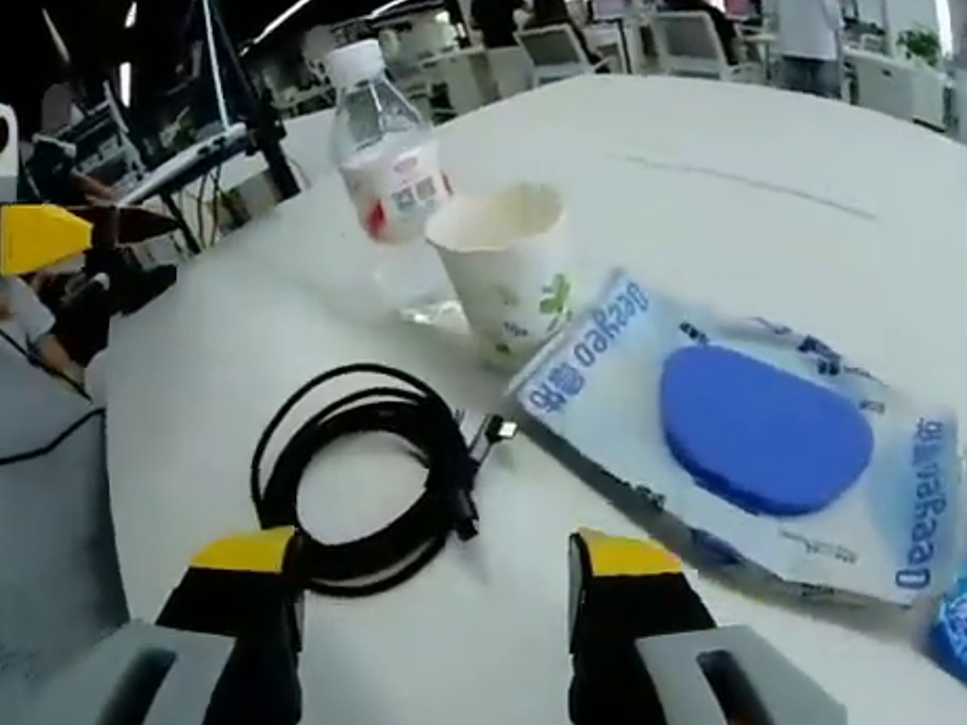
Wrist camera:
Question: If you extend the line from the blue disc through the paper cup beyond the paper cup, does it keep heading right or left horizontally?
A: left
B: right
Answer: A

Question: If a caption for this image read 'the blue disc is on the right, the bottle at (385, 160) is on the left', would the caption contain an error?
A: yes
B: no
Answer: B

Question: Would the blue disc lead if the paper cup and the blue disc got reeled in toward the camera together?
A: yes
B: no
Answer: A

